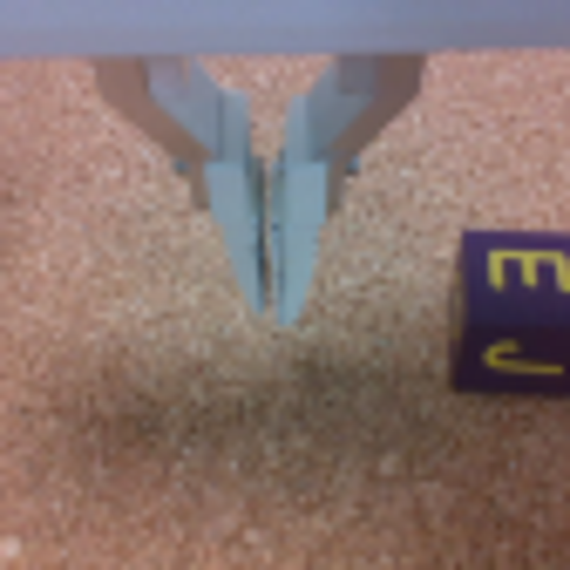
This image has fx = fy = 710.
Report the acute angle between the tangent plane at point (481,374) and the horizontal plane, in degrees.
Approximately 87°
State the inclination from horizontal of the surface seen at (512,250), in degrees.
Approximately 3°
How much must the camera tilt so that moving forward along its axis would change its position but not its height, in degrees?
Approximately 50°
